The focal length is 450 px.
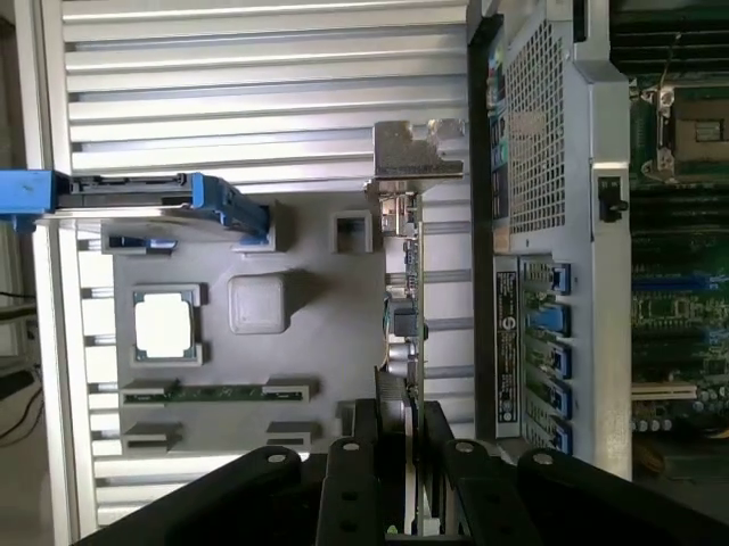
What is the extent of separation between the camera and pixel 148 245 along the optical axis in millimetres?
345

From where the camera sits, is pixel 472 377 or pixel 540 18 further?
pixel 472 377

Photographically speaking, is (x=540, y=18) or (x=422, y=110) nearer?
(x=540, y=18)

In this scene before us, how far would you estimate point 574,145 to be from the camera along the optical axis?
0.206 meters

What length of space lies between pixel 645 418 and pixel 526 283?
14.0cm

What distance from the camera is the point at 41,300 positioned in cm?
36.5

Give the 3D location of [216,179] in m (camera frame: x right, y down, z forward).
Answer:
(-0.069, -0.047, 0.211)

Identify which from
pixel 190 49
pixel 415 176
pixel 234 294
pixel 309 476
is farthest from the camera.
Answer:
pixel 190 49

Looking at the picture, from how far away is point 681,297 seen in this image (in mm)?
343

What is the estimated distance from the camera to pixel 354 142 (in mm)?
363

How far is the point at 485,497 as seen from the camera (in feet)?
0.270

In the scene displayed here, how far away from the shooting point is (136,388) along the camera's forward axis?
33.8 centimetres

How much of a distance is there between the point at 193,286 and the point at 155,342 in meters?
0.052

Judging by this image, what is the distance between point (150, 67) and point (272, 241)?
187 mm

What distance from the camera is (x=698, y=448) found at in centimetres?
32.6

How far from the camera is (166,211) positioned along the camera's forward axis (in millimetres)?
213

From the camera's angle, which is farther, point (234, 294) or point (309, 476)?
point (234, 294)

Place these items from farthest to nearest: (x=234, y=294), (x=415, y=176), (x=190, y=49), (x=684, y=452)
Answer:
(x=190, y=49), (x=684, y=452), (x=234, y=294), (x=415, y=176)

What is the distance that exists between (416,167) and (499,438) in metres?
0.288

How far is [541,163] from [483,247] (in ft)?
0.353

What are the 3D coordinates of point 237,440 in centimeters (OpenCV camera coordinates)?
(-10.0, 12.9, 35.3)

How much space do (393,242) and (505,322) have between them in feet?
0.352

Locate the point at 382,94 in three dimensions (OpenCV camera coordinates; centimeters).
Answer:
(1.5, -14.8, 36.0)
